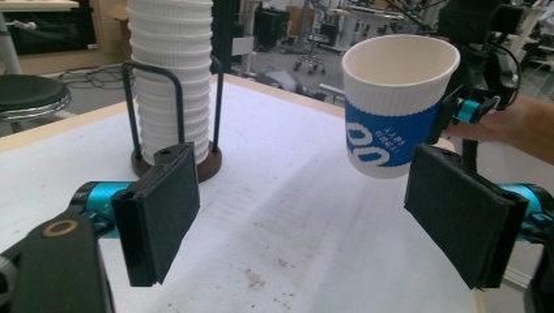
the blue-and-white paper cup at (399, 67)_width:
7 cm
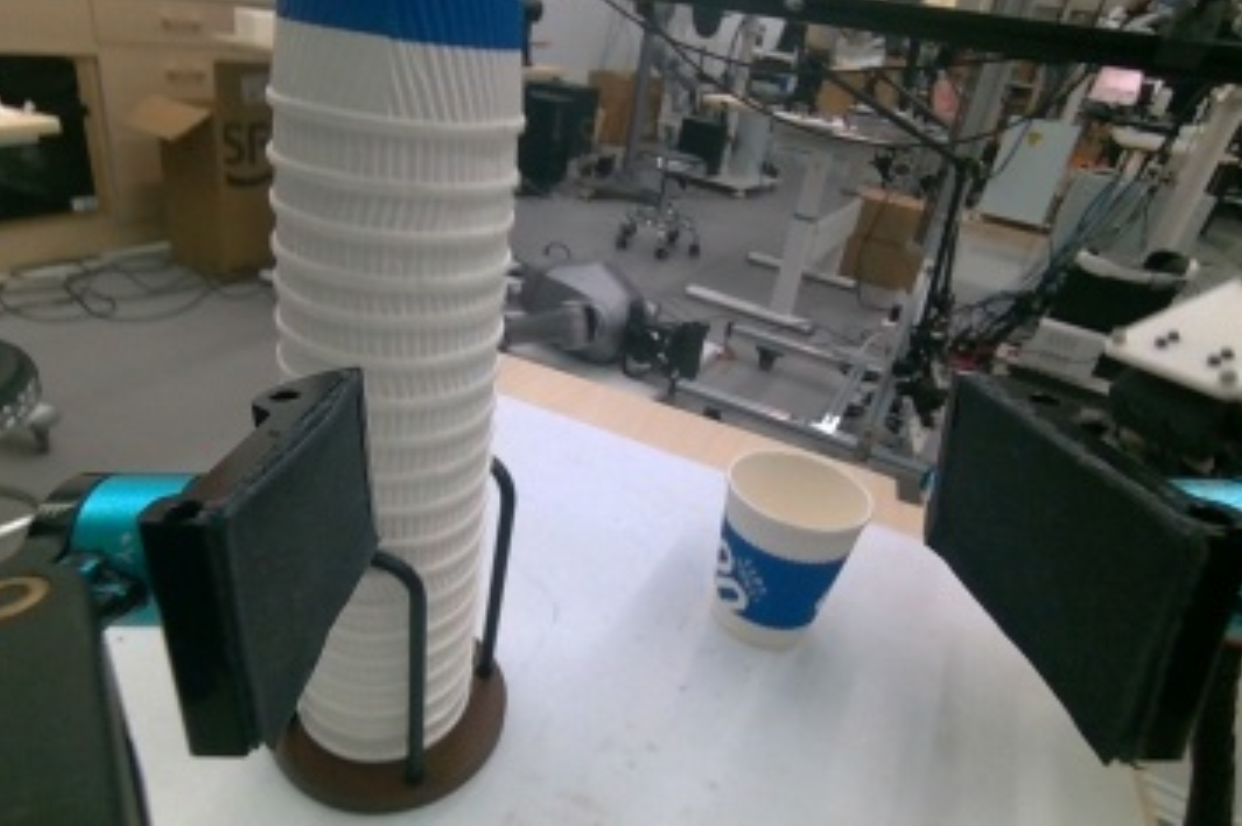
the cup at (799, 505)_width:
6 cm
